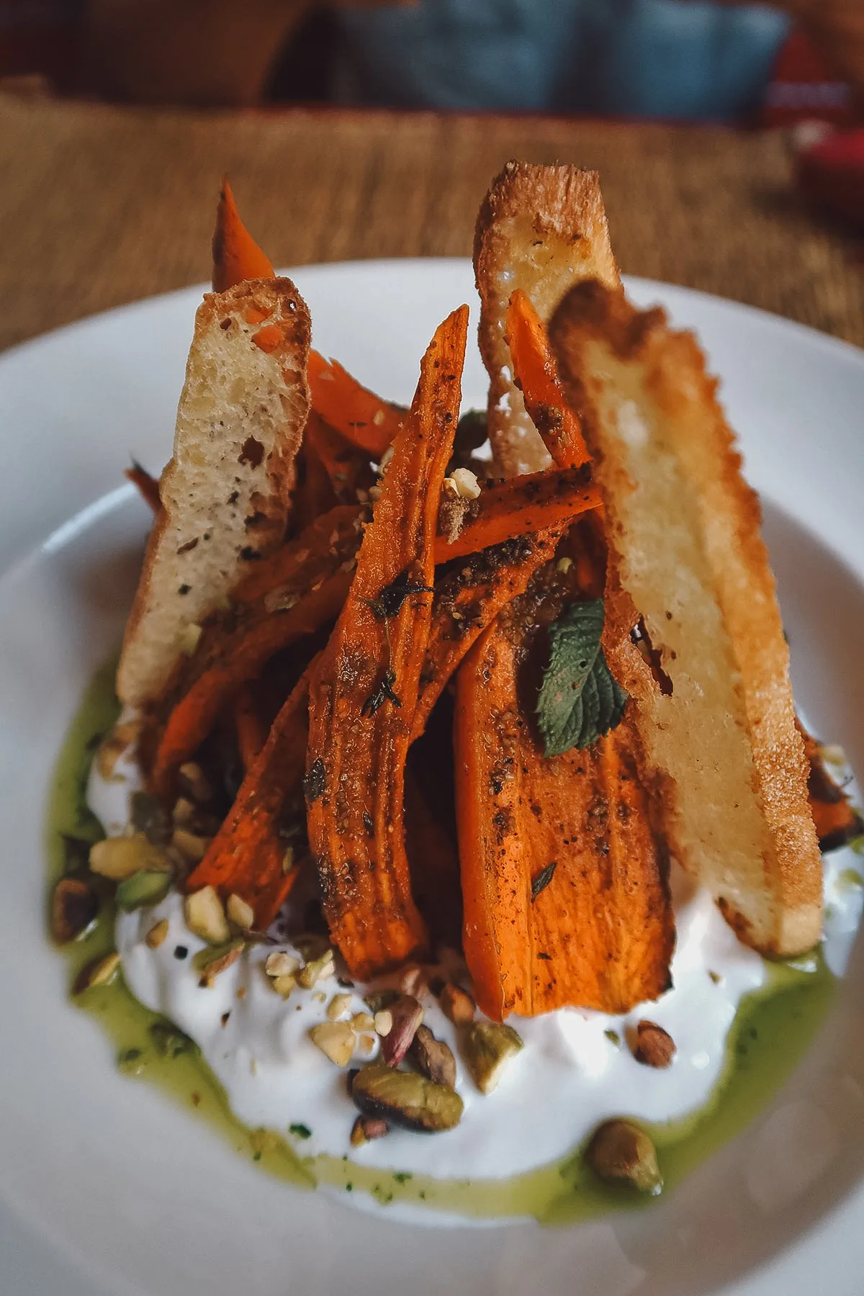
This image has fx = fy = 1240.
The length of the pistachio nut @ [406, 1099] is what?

0.8 inches.

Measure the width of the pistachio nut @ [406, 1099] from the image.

0.4 inches.

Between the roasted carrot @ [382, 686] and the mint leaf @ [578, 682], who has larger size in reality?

The roasted carrot.

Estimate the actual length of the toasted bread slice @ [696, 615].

4.2 inches.

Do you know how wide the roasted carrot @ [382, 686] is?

0.7 inches.

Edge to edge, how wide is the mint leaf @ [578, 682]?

0.6 inches.

